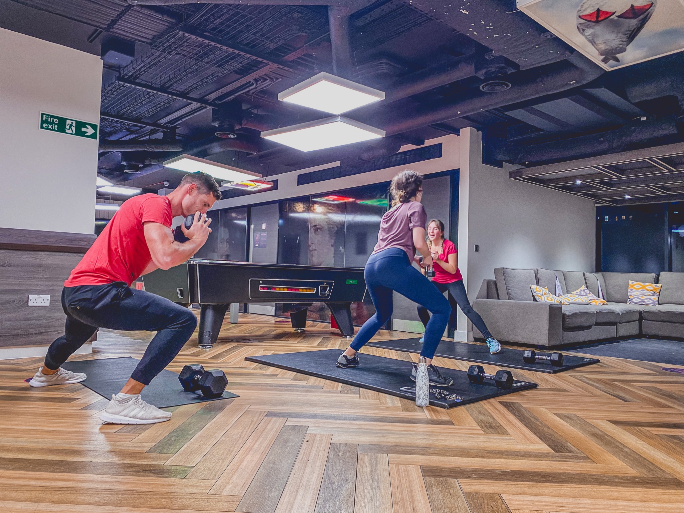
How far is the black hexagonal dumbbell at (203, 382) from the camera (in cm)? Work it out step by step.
Edges: (179, 374), (225, 387)
Physical size ≈ 27.8 cm
Size in pixels = √((225 - 179)² + (387 - 374)²) = 48 px
Focal length ≈ 470 px
Depth = focal length × physical size / size in pixels = 470 × 27.8 / 48 = 272.2 cm
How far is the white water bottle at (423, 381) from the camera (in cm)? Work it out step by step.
Edges: (422, 356), (422, 407)
Physical size ≈ 28.1 cm
Size in pixels = 407 - 356 = 51 px
Depth = focal length × physical size / size in pixels = 470 × 28.1 / 51 = 259.0 cm
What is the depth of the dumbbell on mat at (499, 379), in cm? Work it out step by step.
Edges: (467, 372), (513, 381)
Physical size ≈ 31.5 cm
Size in pixels = √((513 - 467)² + (381 - 372)²) = 47 px
Depth = focal length × physical size / size in pixels = 470 × 31.5 / 47 = 315.0 cm
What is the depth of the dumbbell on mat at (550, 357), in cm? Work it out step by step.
Edges: (523, 356), (563, 359)
Physical size ≈ 34.6 cm
Size in pixels = √((563 - 523)² + (359 - 356)²) = 40 px
Depth = focal length × physical size / size in pixels = 470 × 34.6 / 40 = 406.6 cm
